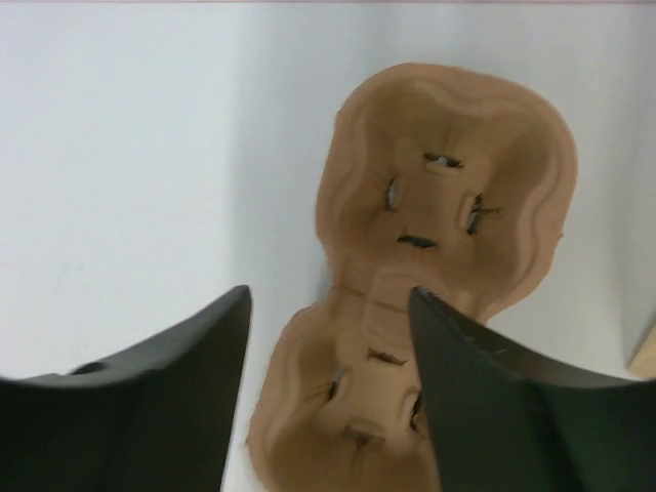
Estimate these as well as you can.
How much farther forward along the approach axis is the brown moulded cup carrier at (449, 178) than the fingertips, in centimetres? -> 6.9 cm ahead.
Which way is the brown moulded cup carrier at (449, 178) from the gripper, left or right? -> From what I can see, right.
